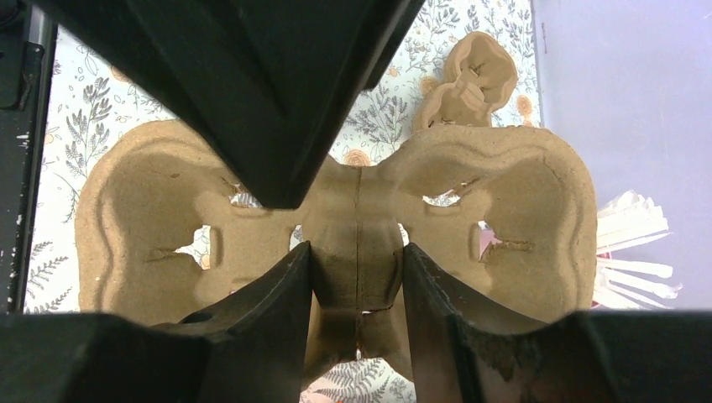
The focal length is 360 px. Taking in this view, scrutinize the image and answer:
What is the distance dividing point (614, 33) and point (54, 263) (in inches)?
31.47

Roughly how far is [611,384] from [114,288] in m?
0.153

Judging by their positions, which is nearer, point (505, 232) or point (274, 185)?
point (274, 185)

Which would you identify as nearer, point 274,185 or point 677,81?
point 274,185

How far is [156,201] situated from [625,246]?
1.476 ft

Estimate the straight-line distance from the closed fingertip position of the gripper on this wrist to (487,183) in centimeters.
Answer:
6.9

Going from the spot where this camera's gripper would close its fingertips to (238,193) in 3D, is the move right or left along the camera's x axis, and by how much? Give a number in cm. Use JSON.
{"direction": "left", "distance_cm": 5.5}

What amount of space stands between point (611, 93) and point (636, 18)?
0.110 m

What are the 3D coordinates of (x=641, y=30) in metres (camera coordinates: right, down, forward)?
(0.418, -0.259, 0.531)

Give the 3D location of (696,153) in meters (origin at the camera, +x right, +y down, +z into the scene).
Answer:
(0.439, -0.068, 0.468)

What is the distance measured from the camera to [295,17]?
5.5 centimetres

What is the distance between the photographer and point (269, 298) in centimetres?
8.7

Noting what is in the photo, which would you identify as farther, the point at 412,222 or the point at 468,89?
the point at 468,89

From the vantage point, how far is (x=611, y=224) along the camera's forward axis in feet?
1.321

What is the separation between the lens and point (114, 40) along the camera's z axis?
0.062 metres

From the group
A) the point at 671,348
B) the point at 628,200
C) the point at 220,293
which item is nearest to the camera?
the point at 671,348

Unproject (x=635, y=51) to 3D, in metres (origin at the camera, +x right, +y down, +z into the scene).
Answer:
(0.413, -0.231, 0.538)

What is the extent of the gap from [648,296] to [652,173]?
0.202 meters

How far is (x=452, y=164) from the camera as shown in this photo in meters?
0.146

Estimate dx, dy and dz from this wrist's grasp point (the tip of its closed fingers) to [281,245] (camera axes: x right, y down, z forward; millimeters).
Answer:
(-36, 1, 24)

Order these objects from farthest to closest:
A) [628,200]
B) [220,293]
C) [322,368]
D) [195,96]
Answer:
[628,200], [220,293], [322,368], [195,96]

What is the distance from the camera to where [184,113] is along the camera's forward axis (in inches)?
3.00

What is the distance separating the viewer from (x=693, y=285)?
0.466 meters

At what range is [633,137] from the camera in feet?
1.759

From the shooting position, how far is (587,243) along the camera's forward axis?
0.152m

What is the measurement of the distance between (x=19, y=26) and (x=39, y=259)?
0.745 feet

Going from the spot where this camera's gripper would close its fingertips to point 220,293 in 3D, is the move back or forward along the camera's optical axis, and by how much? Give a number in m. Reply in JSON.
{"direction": "forward", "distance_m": 0.022}
